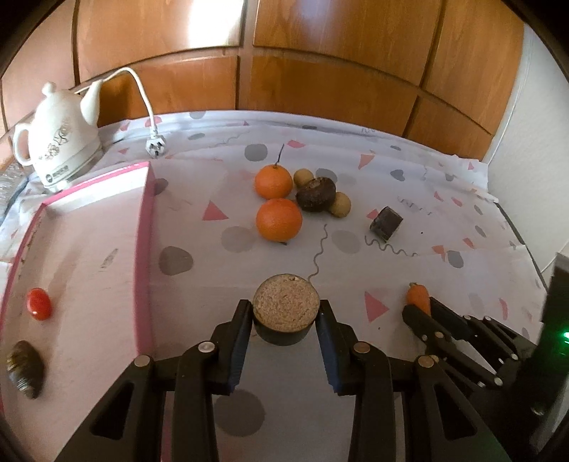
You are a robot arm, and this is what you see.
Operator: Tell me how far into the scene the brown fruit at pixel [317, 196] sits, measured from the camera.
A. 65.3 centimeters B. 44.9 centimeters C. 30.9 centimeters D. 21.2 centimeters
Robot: D
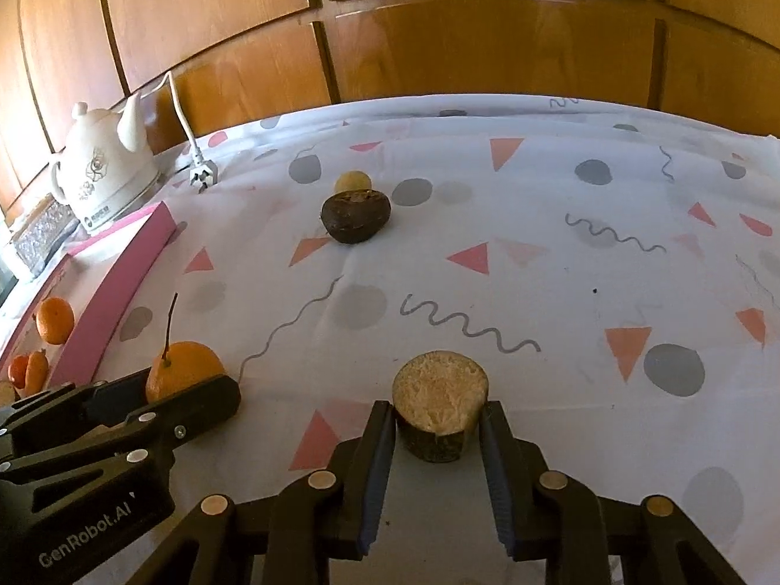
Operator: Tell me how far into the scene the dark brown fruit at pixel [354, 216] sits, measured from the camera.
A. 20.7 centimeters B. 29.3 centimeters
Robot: A
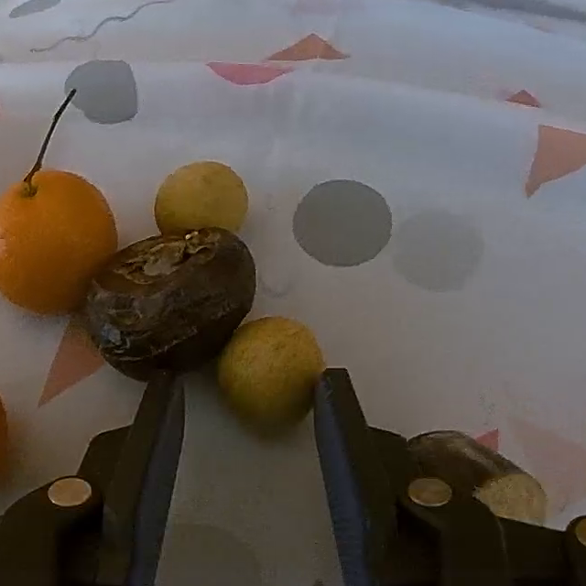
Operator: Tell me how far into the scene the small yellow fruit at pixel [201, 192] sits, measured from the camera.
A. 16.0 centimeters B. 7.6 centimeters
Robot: A
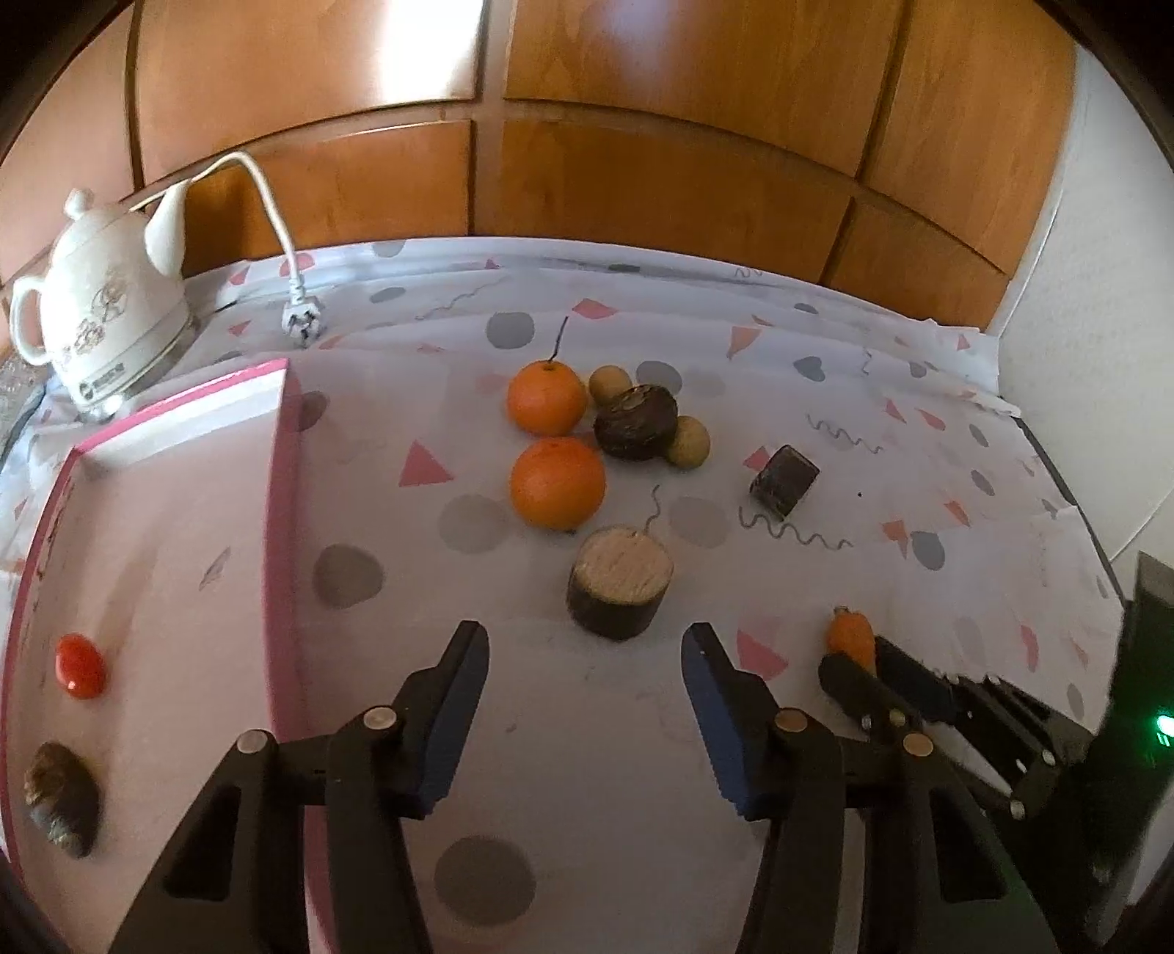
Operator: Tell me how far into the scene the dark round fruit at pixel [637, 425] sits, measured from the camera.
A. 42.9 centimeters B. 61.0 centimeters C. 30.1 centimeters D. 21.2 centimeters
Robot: D
